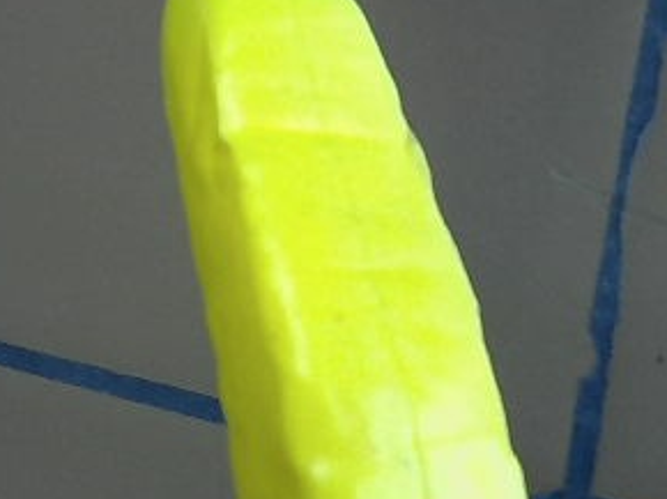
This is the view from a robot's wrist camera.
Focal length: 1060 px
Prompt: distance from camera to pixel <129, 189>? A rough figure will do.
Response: 47 cm

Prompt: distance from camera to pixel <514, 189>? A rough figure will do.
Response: 41 cm

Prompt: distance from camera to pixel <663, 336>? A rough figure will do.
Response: 39 cm

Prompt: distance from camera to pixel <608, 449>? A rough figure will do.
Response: 39 cm

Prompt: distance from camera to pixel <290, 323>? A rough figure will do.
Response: 14 cm

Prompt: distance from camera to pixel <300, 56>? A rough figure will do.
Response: 16 cm

